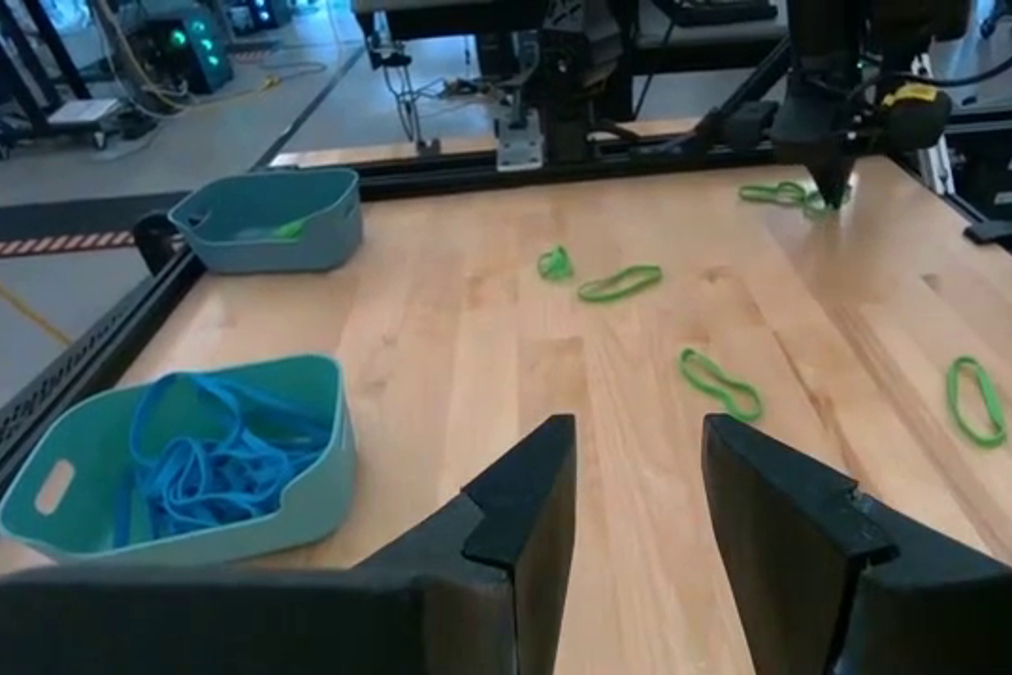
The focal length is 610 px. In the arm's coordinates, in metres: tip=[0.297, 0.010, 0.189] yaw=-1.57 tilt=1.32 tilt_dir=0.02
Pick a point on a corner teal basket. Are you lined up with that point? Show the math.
Corner teal basket: at (68, 534)
Spot straight below the gripper: below the picture
Error right in the picture ≈ -0.289 m
Error up in the picture ≈ 0.119 m
Picture right, in the arm's axes = (cos(yaw), sin(yaw)) = (cos(-1.57), sin(-1.57)) = (0.001, -1.000)
Picture up, in the arm's axes = (-sin(yaw), cos(yaw)) = (1.000, 0.001)
Move = error right × picture right + error up × picture up = -0.289 × (0.001, -1.000) + 0.119 × (1.000, 0.001) = (0.119, 0.289) m
Goal = tip + move = (0.297, 0.010) + (0.119, 0.289) = (0.416, 0.299) m
Distance to move = √(0.119² + 0.289²) = 0.313 m
Lined up (within 0.02 m)? 0.313 ≥ 0.02, so no
